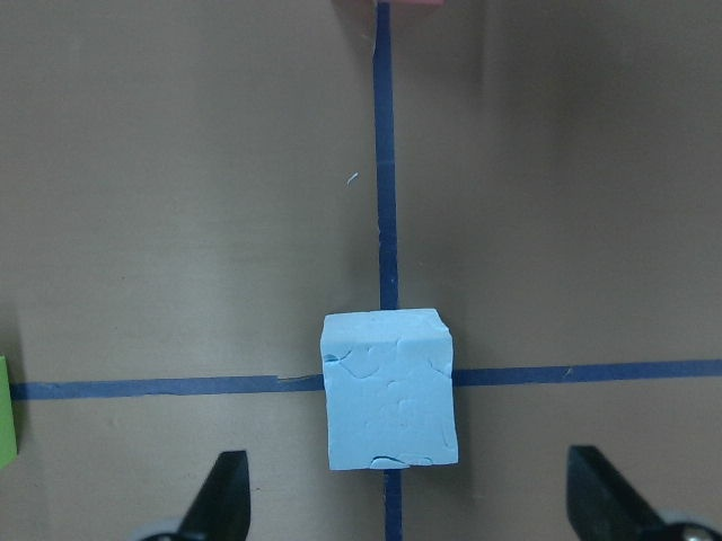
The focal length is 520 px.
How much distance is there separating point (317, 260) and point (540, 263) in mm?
122

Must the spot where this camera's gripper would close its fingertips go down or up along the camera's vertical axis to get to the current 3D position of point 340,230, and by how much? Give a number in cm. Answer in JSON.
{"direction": "up", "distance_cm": 8.0}

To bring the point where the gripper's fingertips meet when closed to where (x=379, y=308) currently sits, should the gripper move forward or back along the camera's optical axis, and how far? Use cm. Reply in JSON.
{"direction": "forward", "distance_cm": 13.0}

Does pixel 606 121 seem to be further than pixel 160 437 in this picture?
No

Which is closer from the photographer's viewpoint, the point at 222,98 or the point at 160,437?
the point at 222,98

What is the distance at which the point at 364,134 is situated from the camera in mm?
276

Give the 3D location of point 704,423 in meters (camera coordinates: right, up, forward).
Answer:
(0.196, -0.087, 0.300)

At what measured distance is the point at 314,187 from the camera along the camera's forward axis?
0.280 metres

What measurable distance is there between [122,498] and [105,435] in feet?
0.131

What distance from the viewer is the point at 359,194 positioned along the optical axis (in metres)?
0.281

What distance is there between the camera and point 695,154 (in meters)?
0.278

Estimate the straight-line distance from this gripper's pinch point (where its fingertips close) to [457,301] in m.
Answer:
0.141

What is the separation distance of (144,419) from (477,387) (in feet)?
0.625

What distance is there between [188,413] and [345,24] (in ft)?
0.748

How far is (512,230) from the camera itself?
11.17 inches

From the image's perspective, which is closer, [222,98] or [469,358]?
[222,98]

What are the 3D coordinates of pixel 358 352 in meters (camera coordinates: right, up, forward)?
(-0.003, -0.035, 0.232)

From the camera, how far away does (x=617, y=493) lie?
118 mm

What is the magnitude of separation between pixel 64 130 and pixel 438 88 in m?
0.197

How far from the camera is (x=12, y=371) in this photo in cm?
29.4

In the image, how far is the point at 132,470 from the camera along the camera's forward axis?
11.93 inches

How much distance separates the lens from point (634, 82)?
0.894ft

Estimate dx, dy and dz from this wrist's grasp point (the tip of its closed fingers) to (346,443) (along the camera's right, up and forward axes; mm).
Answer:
(-20, -20, 76)

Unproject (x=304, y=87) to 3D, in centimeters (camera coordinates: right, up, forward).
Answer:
(-3.1, 9.7, 27.2)

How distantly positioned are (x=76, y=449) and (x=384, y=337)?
7.86 inches
